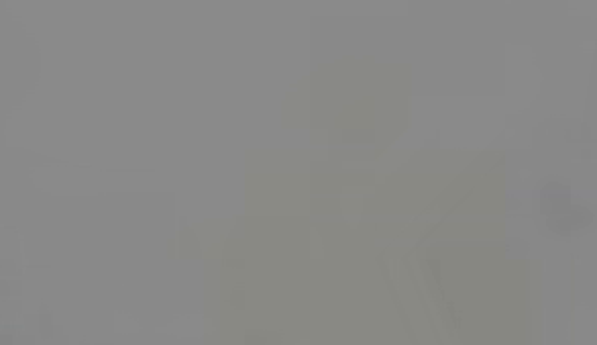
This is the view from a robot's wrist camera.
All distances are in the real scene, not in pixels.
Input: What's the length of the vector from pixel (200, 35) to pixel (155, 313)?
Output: ~26.4 centimeters
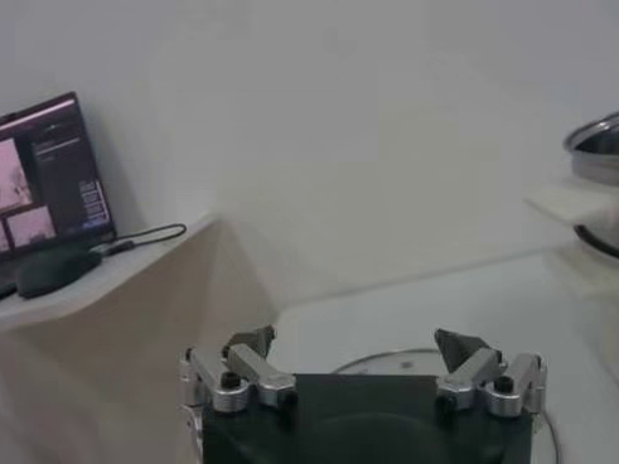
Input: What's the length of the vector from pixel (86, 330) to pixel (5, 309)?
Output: ~42.3 centimeters
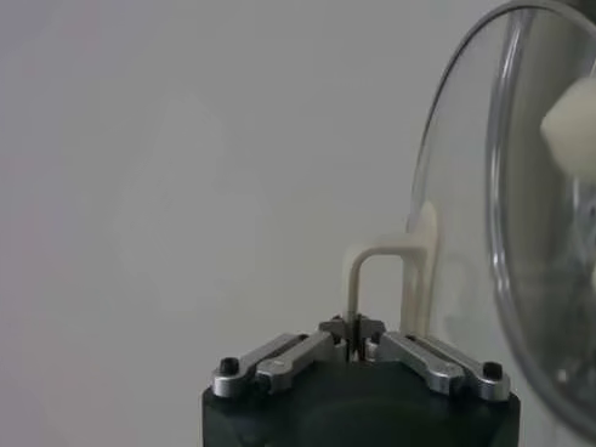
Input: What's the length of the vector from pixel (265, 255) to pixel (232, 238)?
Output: ~5.3 centimeters
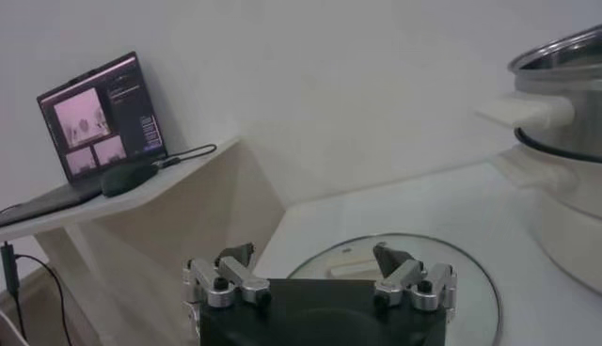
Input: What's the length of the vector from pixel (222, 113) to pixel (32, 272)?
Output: ~89.7 centimeters
